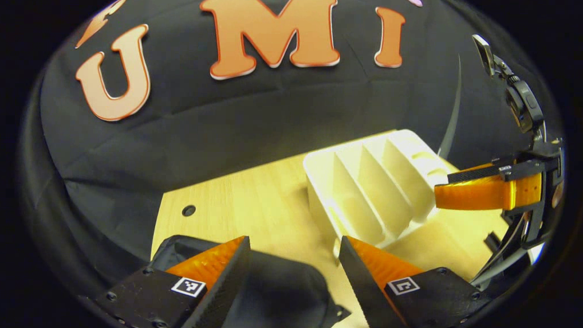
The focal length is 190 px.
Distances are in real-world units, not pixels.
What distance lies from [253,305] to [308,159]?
386mm

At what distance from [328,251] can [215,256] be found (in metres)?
0.362

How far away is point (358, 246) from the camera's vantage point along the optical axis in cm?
11.6

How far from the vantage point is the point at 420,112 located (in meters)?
0.742

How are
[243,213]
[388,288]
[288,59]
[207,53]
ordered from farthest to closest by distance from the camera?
[243,213] → [288,59] → [207,53] → [388,288]

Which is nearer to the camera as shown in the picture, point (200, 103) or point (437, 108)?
point (200, 103)

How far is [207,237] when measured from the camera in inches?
17.96

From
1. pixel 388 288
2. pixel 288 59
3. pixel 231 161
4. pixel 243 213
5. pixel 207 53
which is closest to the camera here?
pixel 388 288

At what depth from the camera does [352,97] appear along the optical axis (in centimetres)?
58.3

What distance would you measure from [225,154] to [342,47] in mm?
552

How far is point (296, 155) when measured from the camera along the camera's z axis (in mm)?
711

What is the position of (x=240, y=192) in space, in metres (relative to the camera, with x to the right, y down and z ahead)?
(-0.172, 0.109, 0.589)

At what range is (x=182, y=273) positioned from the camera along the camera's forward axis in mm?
72

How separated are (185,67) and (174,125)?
19.8 centimetres

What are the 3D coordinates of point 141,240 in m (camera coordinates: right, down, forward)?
(-0.737, 0.418, 0.592)

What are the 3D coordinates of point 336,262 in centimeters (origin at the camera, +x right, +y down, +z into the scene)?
(10.6, 25.9, 35.8)

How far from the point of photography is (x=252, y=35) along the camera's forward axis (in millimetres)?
341

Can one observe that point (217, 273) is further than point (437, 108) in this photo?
No

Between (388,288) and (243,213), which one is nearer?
(388,288)

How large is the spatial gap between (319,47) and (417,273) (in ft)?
1.826

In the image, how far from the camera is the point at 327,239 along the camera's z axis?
389 mm

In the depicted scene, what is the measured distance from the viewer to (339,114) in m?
0.626

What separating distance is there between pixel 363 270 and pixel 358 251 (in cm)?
2.4
